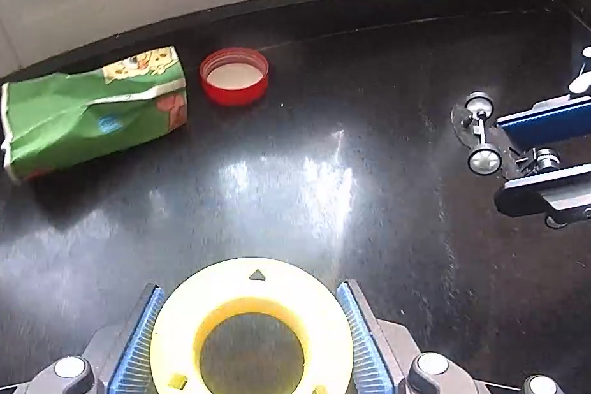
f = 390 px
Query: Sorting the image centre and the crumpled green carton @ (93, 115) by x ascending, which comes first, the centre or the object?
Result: The object
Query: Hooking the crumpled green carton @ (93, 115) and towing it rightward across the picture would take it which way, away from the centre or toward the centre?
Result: Toward the centre
